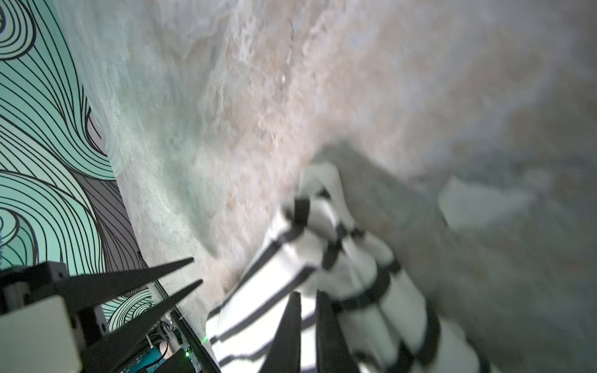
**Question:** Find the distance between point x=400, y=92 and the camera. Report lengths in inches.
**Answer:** It's roughly 2.5 inches from the lens.

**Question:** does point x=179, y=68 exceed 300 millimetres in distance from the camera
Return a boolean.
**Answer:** false

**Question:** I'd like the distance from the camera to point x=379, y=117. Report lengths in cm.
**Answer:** 6.9 centimetres.

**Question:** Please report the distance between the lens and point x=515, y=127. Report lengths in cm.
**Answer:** The camera is 5.0 centimetres from point x=515, y=127.

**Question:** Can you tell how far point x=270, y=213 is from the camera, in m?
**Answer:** Maybe 0.120 metres.

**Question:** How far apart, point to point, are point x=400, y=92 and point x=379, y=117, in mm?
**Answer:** Roughly 9 millimetres.

